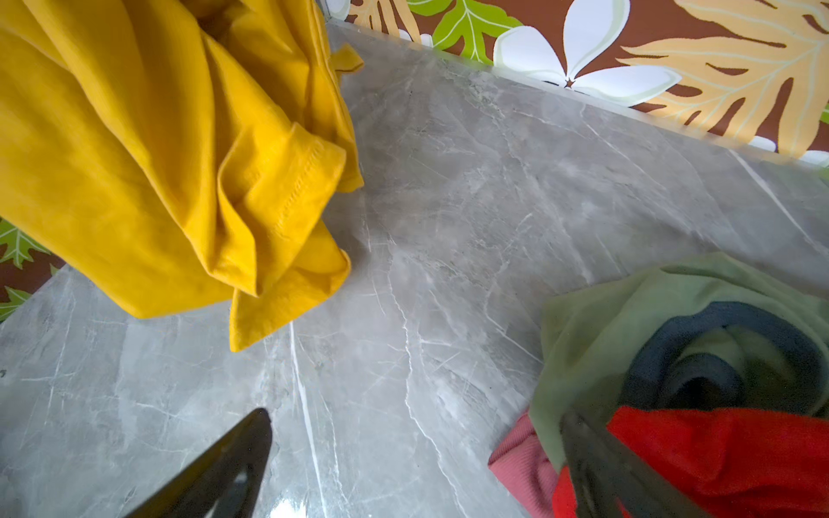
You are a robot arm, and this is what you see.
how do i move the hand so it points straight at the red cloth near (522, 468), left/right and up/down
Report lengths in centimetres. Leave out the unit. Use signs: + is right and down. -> [7.7, 12.6]
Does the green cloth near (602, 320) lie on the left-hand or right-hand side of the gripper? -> right
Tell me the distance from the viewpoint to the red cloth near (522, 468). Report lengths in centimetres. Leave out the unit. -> 20.2
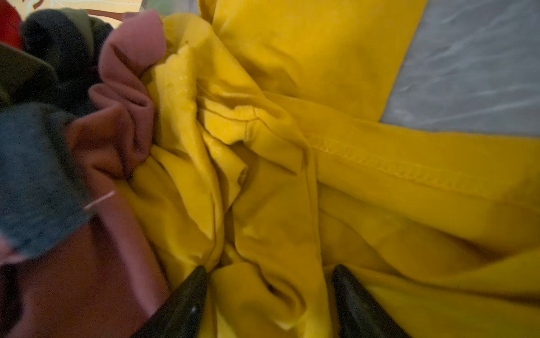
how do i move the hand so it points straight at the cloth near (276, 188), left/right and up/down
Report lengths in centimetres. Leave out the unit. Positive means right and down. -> [0.5, -3.9]
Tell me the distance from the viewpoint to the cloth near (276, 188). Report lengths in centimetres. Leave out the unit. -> 9.0
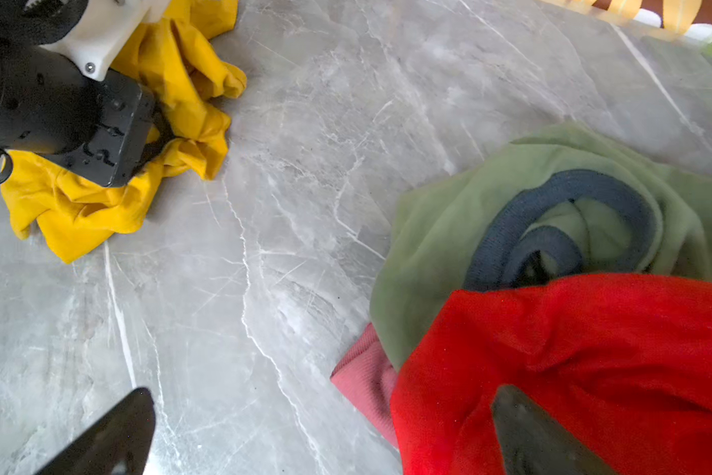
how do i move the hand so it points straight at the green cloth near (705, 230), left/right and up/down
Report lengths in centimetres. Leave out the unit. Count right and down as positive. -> [16.4, -1.6]
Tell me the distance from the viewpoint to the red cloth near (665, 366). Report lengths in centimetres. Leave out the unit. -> 11.8
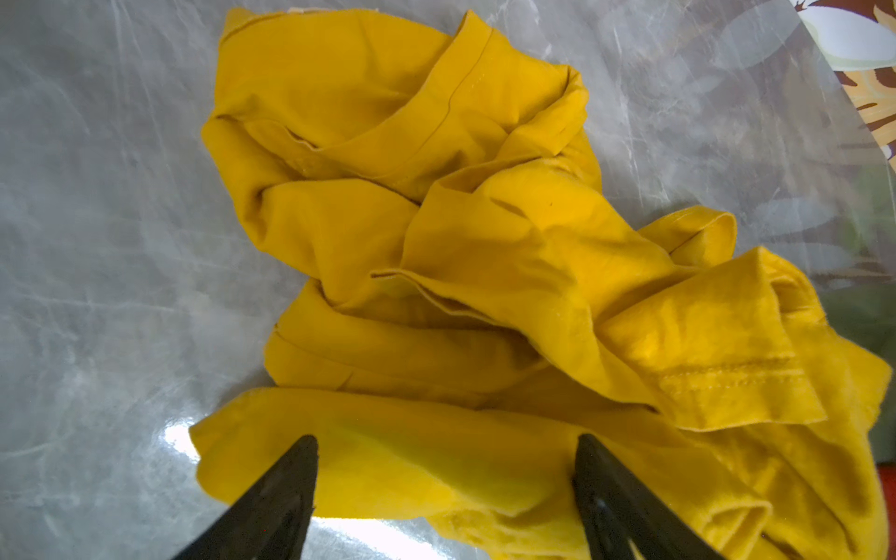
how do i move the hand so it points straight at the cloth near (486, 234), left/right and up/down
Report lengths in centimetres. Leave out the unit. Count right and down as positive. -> [1.8, -4.6]
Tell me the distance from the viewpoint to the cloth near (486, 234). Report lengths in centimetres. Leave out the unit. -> 12.4
